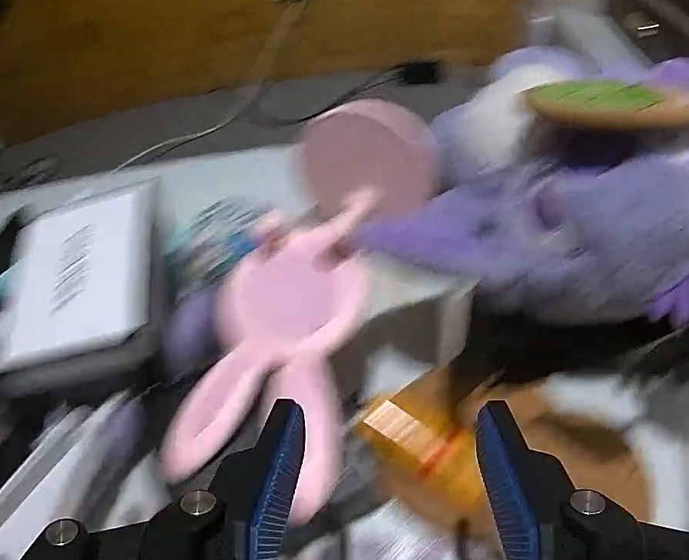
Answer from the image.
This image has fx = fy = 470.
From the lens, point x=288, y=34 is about 885 mm away.
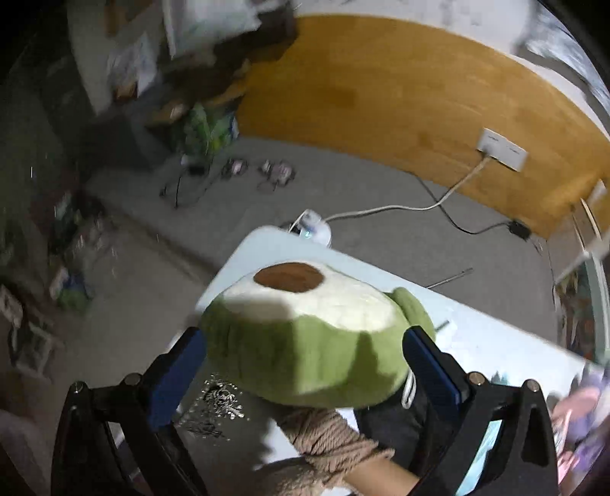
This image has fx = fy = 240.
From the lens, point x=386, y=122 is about 587 mm away.
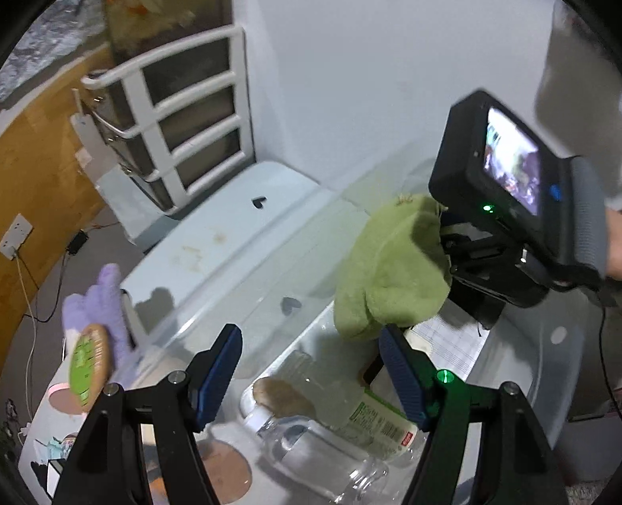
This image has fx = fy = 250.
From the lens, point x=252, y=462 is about 216 mm away.
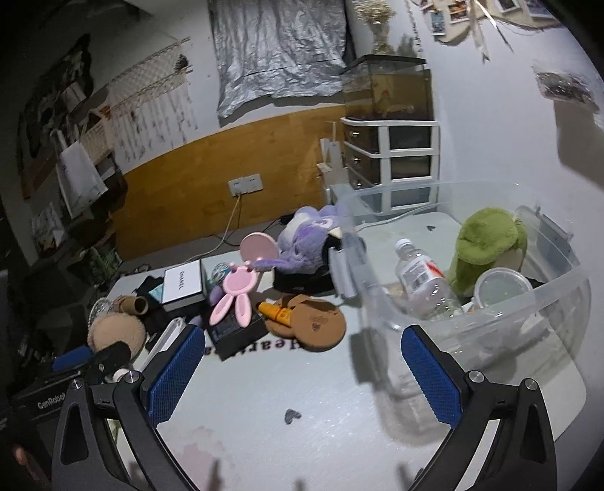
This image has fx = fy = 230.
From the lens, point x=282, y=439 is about 251 mm away.
